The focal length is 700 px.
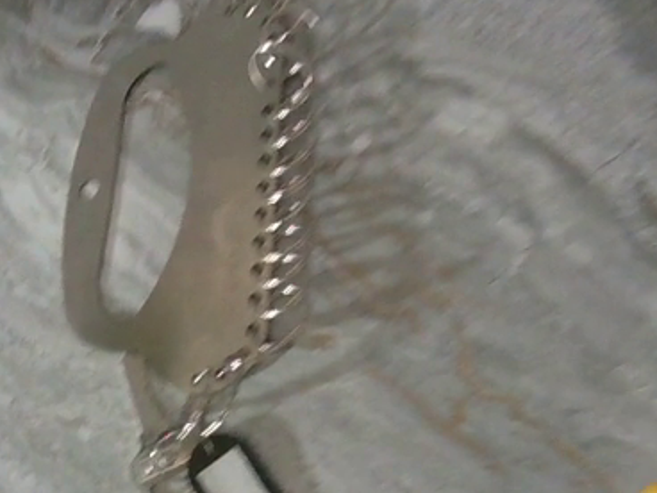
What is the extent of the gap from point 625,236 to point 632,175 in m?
0.02

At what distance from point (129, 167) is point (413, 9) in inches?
4.68

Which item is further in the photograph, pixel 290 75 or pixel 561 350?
pixel 290 75

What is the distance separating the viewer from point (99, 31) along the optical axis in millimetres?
285

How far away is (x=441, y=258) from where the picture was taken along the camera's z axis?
22.0cm

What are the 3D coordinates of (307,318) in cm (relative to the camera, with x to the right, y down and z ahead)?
(-0.7, 2.3, 22.2)

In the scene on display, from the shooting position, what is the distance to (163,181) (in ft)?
0.83

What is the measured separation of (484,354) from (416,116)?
0.08 m

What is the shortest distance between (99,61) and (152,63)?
0.03m

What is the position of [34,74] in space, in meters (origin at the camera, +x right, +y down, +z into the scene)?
(-0.123, -0.072, 0.285)

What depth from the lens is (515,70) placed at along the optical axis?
0.781 ft

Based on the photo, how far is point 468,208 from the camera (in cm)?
22.4

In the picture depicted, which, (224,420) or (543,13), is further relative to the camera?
(543,13)

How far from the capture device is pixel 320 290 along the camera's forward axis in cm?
22.5

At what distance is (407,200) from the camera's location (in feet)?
0.75

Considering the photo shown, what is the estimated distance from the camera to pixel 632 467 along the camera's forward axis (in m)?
0.19

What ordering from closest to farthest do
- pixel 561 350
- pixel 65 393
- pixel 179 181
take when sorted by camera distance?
pixel 561 350
pixel 65 393
pixel 179 181

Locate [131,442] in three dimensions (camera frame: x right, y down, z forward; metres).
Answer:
(-0.064, 0.063, 0.220)

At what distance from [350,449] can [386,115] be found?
11.2 centimetres

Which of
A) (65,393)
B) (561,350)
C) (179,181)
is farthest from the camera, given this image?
(179,181)

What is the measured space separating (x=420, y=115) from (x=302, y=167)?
0.04m

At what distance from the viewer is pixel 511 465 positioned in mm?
195

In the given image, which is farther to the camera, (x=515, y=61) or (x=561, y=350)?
(x=515, y=61)
